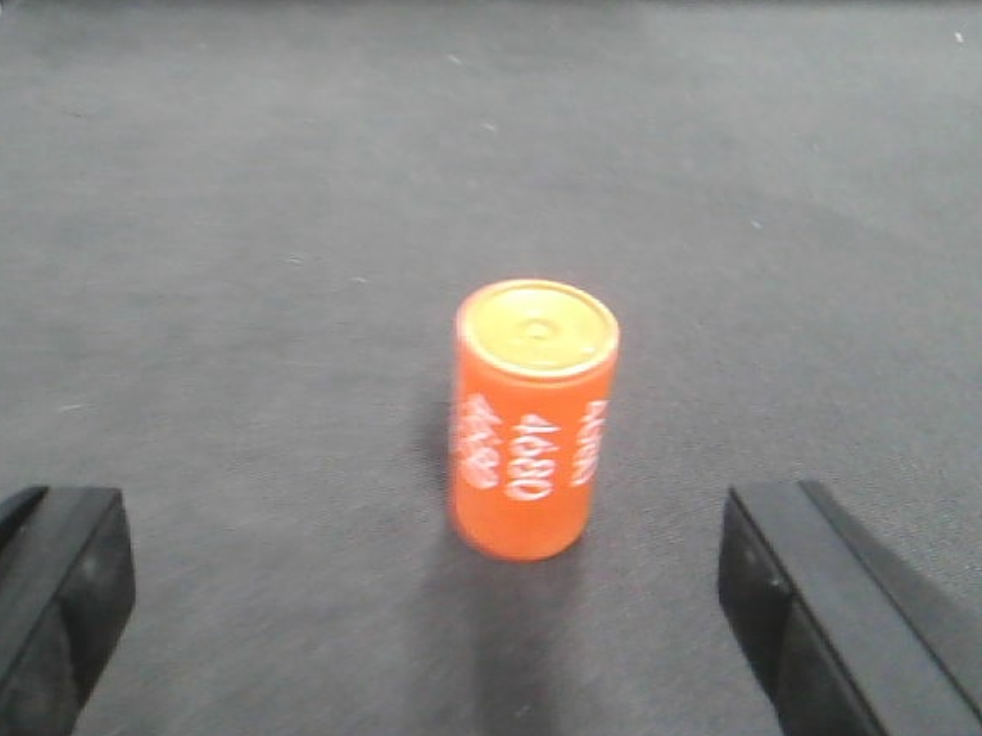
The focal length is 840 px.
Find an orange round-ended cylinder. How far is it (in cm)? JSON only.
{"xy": [535, 341], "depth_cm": 23.6}
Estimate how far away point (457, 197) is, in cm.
46.8
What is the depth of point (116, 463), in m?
0.304
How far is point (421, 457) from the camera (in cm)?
31.1
